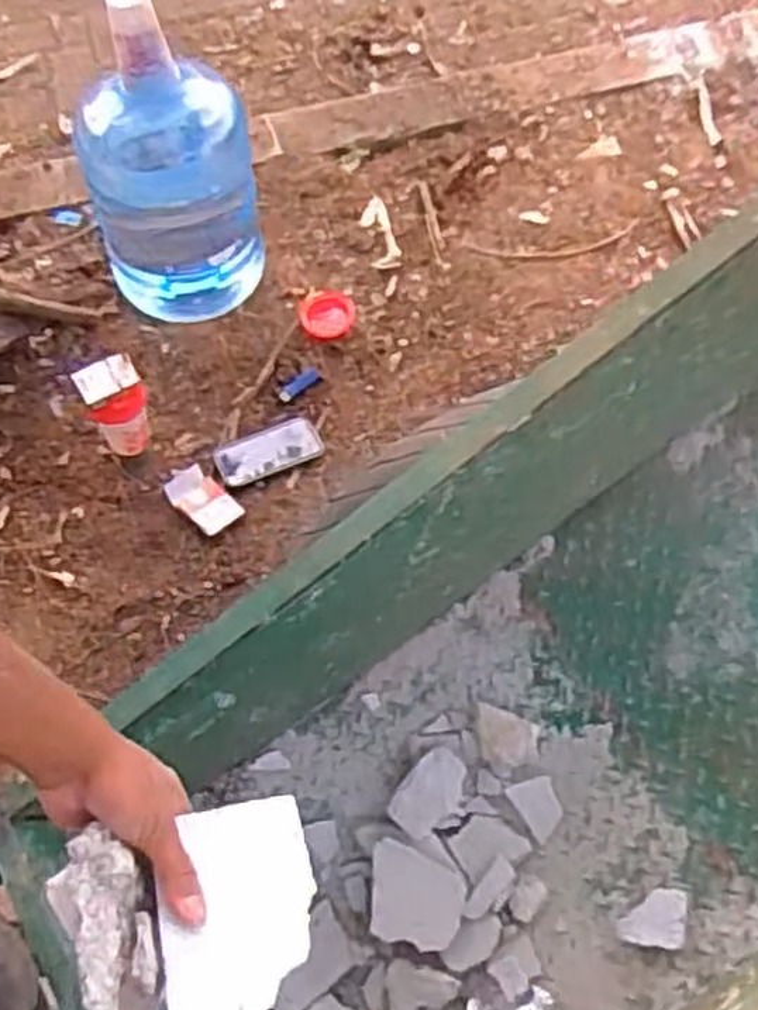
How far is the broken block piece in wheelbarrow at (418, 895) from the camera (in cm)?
111.4
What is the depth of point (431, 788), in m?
1.15
